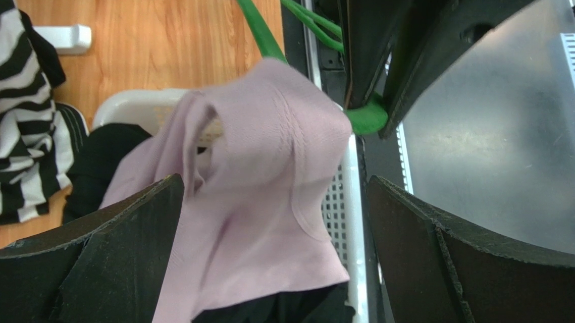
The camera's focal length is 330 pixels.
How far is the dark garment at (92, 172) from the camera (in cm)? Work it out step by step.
True size ~ 9.8 cm
Edges: (63, 213), (127, 124)
Apparent size = sqrt((127 - 63)**2 + (213 - 124)**2) = 110 px
Depth = focal length * true size / apparent size = 330 * 9.8 / 110 = 29.4 cm
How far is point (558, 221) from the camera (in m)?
0.497
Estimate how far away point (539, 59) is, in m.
0.559
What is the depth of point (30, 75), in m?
0.273
